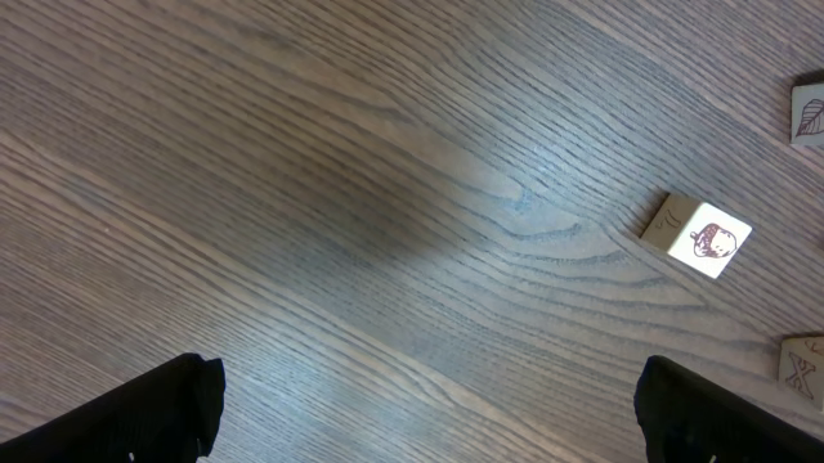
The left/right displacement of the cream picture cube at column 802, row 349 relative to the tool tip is twenty-three centimetres right.
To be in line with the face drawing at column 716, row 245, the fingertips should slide fifteen centimetres right.
